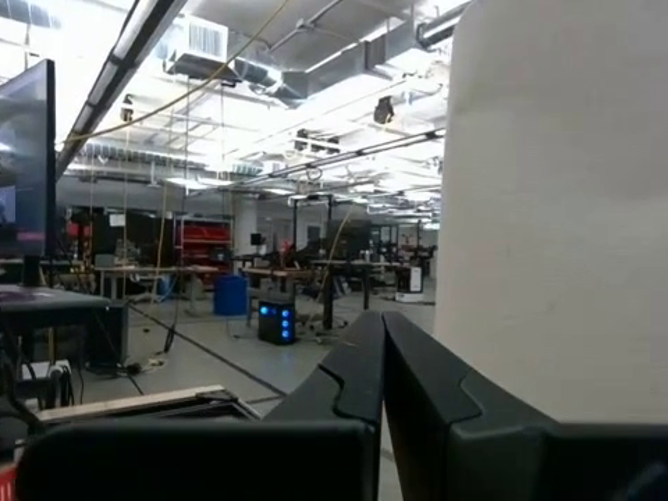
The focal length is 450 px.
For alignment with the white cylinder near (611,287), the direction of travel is right.
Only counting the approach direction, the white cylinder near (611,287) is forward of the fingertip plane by 2.0 inches.
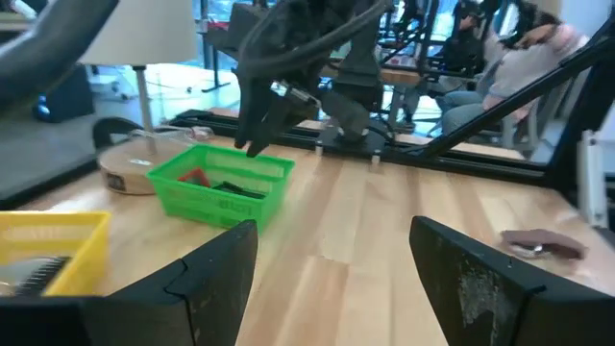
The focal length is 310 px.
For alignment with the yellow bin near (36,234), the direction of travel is left.
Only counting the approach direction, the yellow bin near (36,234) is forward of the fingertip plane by 5.8 inches.
